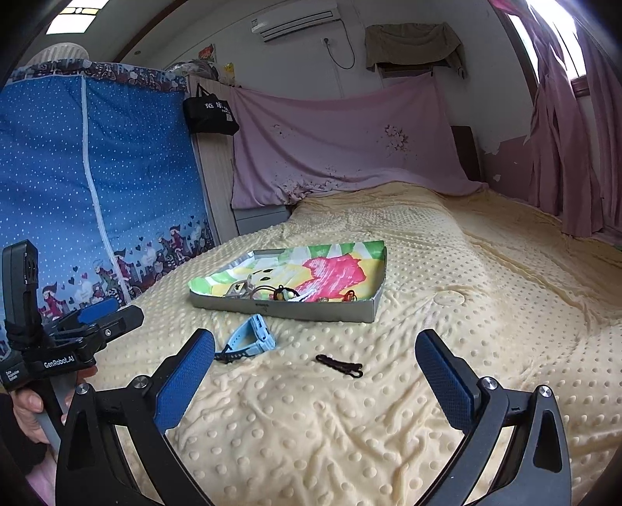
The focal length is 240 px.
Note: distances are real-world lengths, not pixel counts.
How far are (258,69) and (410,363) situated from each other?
2448mm

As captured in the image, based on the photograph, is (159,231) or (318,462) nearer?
(318,462)

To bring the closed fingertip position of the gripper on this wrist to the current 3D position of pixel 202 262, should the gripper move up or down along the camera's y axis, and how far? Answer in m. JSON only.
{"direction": "up", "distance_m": 0.036}

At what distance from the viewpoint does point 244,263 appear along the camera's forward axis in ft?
1.953

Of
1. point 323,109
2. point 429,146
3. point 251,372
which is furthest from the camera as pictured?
point 323,109

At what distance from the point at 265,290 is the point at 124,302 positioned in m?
0.819

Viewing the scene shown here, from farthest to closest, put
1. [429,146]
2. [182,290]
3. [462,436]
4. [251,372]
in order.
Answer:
[429,146] → [182,290] → [251,372] → [462,436]

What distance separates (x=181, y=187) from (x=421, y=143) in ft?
5.423

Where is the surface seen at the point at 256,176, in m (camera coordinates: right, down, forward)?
(-0.406, -0.626, 1.632)

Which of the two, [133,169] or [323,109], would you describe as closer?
[133,169]

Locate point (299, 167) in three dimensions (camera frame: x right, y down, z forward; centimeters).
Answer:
(-9.1, -68.2, 163.2)

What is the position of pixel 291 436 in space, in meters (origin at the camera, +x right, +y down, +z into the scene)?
(-0.018, 0.149, 0.165)

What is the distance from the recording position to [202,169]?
1.413 m

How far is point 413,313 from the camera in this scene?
0.987 feet

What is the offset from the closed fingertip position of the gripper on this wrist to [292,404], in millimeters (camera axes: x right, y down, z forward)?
(-20, 96, 65)

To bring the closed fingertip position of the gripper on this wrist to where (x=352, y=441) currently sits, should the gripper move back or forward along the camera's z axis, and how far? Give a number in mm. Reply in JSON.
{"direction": "forward", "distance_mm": 30}

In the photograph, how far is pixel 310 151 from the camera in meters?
1.663

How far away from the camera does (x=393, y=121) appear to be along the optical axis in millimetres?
1516

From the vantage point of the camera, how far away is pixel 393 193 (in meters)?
1.289

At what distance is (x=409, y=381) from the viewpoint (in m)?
0.204

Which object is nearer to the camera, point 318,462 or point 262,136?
point 318,462

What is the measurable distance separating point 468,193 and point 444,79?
1021 millimetres

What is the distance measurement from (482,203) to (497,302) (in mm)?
1094

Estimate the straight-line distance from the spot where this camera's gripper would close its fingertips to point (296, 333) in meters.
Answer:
0.196

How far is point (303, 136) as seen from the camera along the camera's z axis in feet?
5.616

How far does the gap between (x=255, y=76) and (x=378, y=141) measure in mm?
1298

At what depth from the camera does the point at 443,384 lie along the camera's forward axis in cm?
7.1
